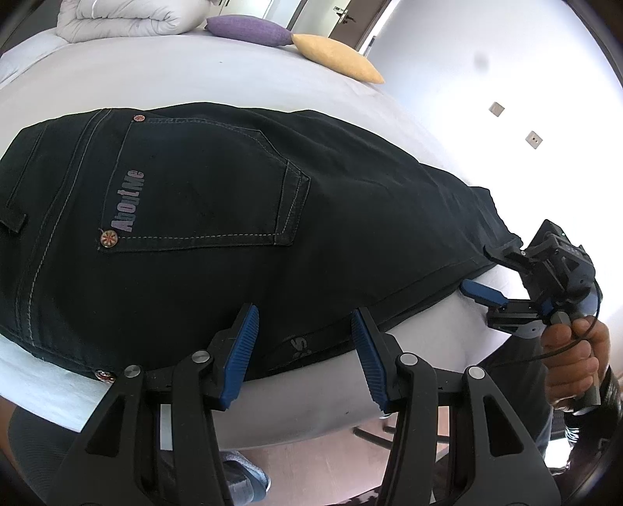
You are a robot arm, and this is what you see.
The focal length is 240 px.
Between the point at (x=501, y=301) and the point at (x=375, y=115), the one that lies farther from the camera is the point at (x=375, y=115).
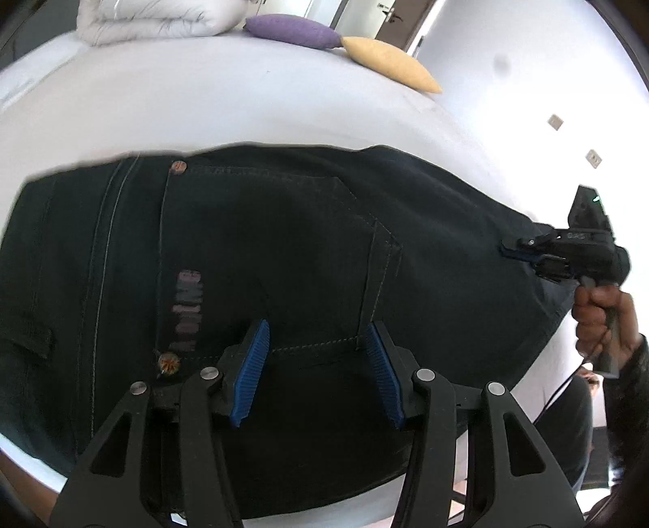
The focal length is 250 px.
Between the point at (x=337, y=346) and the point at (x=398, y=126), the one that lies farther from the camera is the point at (x=398, y=126).
